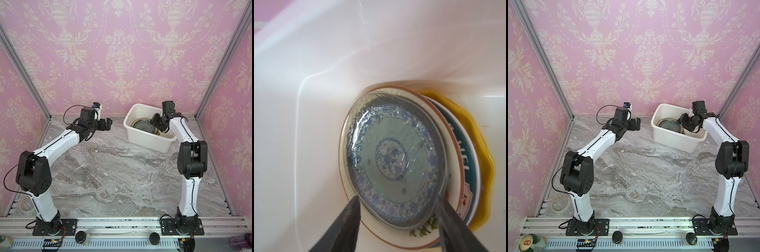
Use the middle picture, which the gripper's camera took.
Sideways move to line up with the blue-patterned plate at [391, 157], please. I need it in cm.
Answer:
0.8 left
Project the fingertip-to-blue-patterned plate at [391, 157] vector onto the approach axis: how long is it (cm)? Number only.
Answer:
9.3
